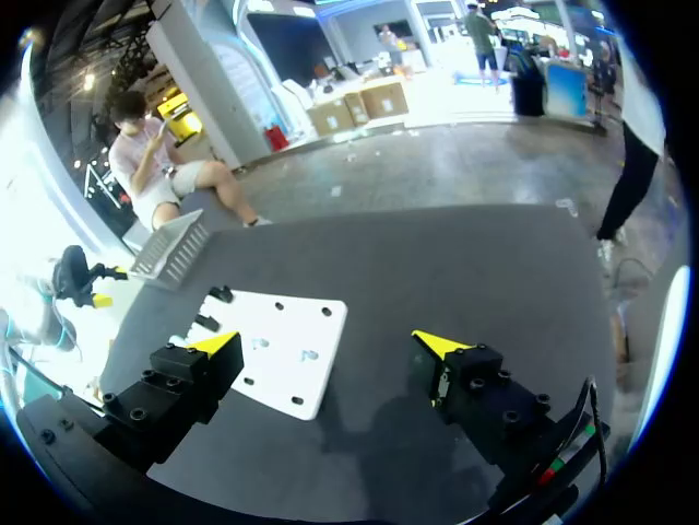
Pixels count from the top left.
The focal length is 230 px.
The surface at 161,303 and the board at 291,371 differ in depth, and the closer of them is the board at 291,371.
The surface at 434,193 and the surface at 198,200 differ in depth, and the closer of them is the surface at 198,200.
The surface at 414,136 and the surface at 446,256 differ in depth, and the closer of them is the surface at 446,256.
